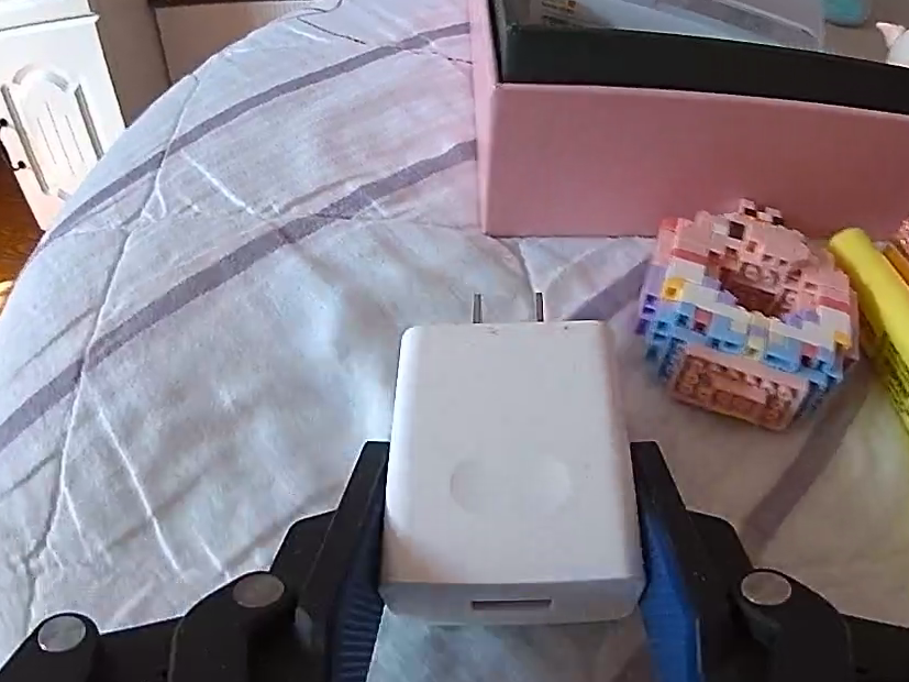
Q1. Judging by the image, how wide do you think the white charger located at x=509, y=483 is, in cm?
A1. 3.8 cm

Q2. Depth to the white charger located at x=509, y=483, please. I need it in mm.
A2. 102 mm

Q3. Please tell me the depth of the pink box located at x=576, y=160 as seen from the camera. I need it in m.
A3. 0.161 m

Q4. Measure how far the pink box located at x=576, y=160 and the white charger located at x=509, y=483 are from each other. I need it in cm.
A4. 8.7 cm

